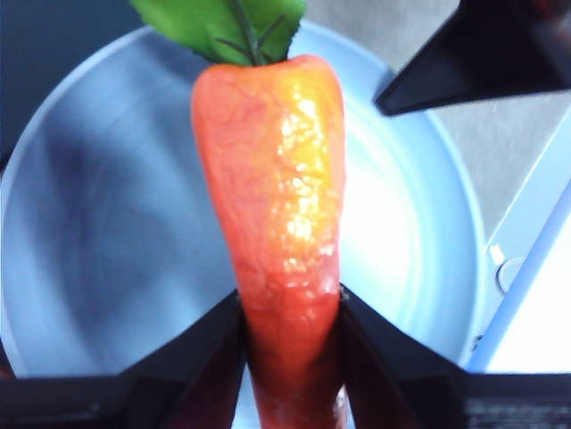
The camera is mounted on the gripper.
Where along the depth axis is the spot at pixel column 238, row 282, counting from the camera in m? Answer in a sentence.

It's roughly 0.115 m from the lens.

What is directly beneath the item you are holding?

A round, pale blue plate or dish is beneath it.

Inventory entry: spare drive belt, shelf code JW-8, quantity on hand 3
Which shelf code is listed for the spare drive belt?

The spare drive belt's shelf code is JW-8.

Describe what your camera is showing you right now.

A shiny orange-red carrot with green leaves is held between dark gripper fingers above a round, pale blue dish, with a grey surface and a white object off to the right.

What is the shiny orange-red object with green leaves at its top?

It looks like a toy or artificial carrot.

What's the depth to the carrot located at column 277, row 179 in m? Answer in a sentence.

The camera is 0.099 m from the carrot located at column 277, row 179.

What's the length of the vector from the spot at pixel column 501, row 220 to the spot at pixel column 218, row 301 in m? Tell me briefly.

Around 0.247 m.

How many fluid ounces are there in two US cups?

16 fluid ounces

